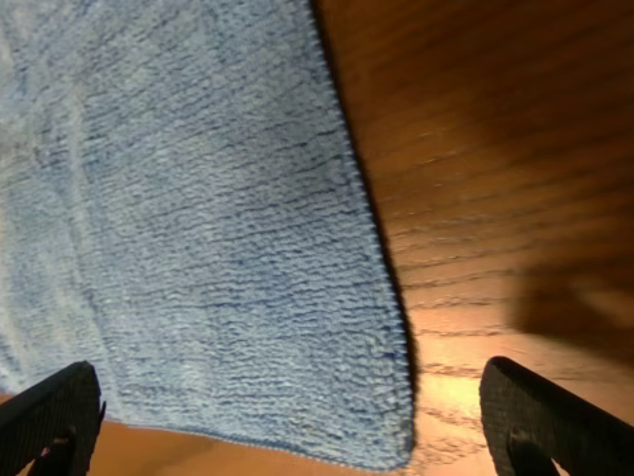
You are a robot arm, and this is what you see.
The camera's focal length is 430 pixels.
* **the point at (325, 426) observed depth:** 14 centimeters
* **depth to the point at (36, 438):** 7 centimeters
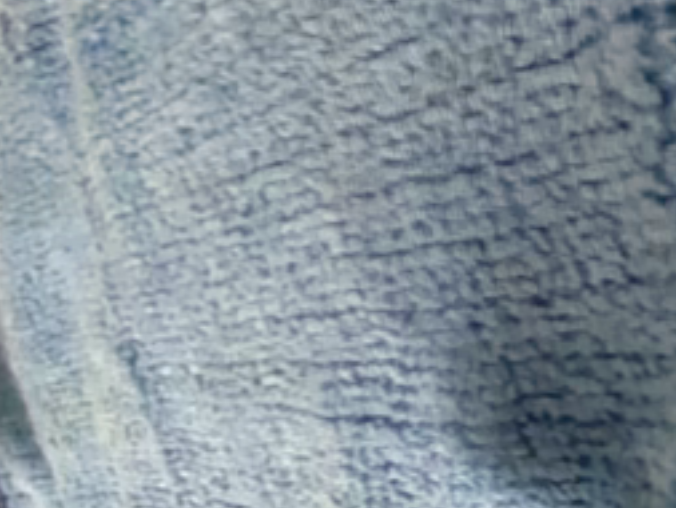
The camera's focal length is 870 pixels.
* **the point at (41, 73) observed depth:** 18 centimeters
* **depth to the point at (17, 445):** 28 centimeters
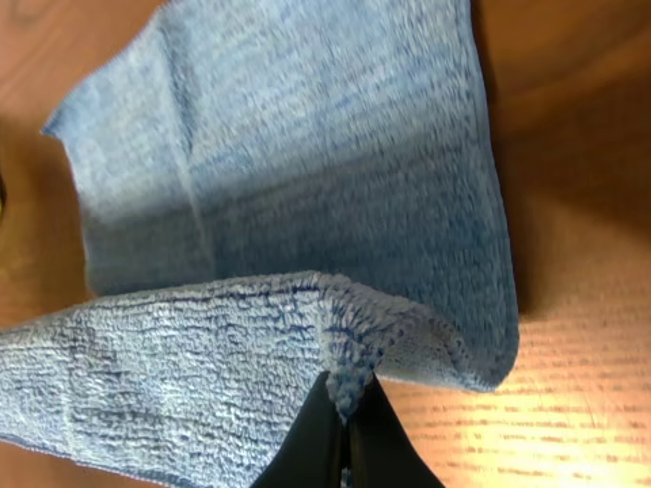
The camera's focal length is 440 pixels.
* **the point at (358, 117) observed depth:** 16 centimeters
* **depth to the point at (366, 380):** 8 centimeters
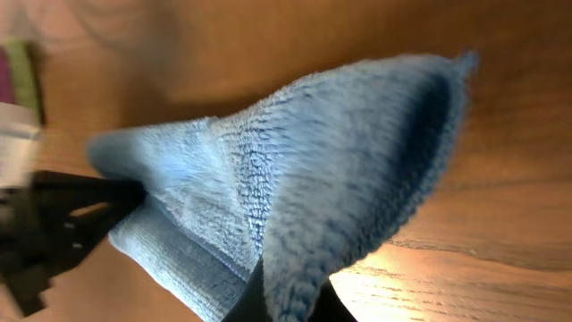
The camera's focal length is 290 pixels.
* **the point at (353, 299) observed depth:** 17 centimeters
* **depth to the point at (404, 21):** 14 centimeters
